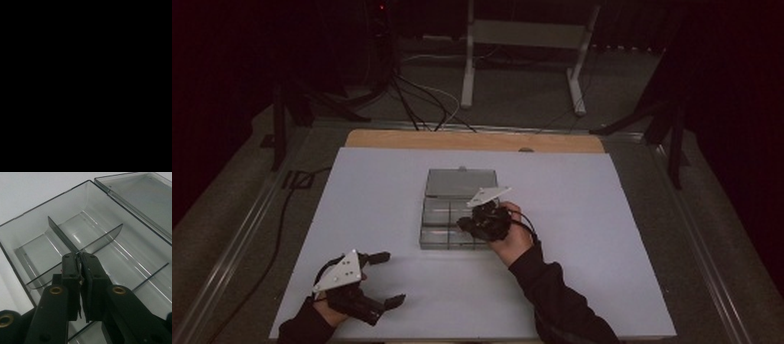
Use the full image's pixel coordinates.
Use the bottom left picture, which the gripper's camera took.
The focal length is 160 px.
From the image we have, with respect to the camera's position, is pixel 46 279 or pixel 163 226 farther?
pixel 163 226

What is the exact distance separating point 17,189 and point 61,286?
226 mm

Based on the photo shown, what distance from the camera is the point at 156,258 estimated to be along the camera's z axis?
183 mm

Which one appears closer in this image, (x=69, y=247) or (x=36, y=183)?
(x=69, y=247)

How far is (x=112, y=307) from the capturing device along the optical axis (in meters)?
0.064

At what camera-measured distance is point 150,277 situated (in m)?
0.169

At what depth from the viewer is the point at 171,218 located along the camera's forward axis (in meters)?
0.218

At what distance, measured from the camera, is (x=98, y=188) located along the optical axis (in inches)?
7.04

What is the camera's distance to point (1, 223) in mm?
201

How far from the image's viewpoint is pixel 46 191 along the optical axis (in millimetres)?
235

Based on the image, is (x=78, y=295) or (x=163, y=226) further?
(x=163, y=226)

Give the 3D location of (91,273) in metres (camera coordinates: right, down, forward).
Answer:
(0.002, 0.008, 0.080)

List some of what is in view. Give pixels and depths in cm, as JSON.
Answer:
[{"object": "box", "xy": [19, 248], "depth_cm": 18.2}]

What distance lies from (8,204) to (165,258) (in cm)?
21.9

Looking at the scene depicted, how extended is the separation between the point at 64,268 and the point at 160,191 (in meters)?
0.220

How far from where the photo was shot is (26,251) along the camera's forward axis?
0.180 metres

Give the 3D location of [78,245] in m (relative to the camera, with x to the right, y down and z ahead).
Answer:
(-0.010, -0.015, 0.189)

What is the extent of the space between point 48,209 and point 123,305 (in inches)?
5.48
